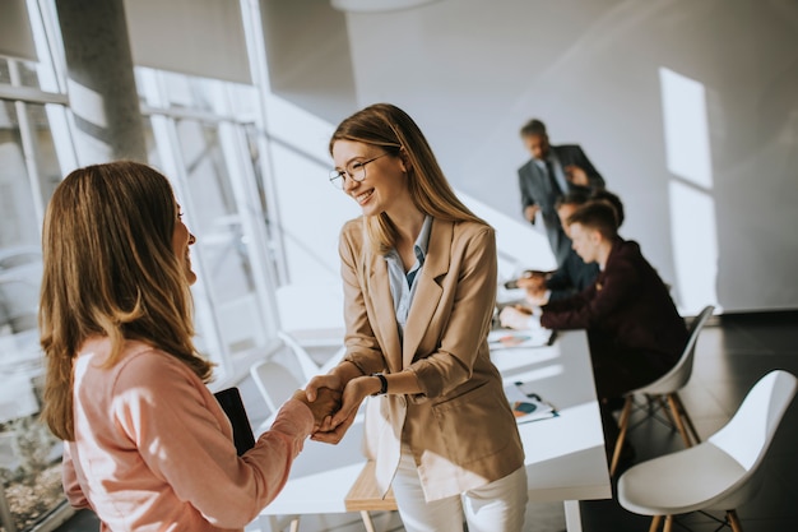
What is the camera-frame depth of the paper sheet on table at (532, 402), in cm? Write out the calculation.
Opposite edges: (520, 383), (533, 421)
Physical size across the view ~ 15.5 cm
Apparent size = sqrt((533 - 520)**2 + (421 - 383)**2) = 40 px
Focal length ~ 680 px
Distance from the camera = focal length * physical size / apparent size = 680 * 15.5 / 40 = 263.5 cm
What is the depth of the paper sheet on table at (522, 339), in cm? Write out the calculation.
Opposite edges: (488, 339), (555, 337)
Physical size across the view ~ 35.8 cm
Apparent size = sqrt((555 - 488)**2 + (339 - 337)**2) = 67 px
Distance from the camera = focal length * physical size / apparent size = 680 * 35.8 / 67 = 363.3 cm
